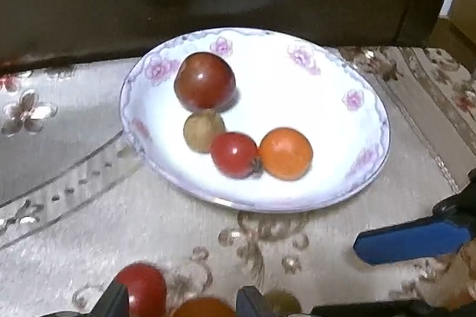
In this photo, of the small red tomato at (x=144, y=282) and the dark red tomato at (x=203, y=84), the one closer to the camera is the small red tomato.
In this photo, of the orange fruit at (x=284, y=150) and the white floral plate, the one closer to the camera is the orange fruit.
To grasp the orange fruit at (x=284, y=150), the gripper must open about 0.034 m.
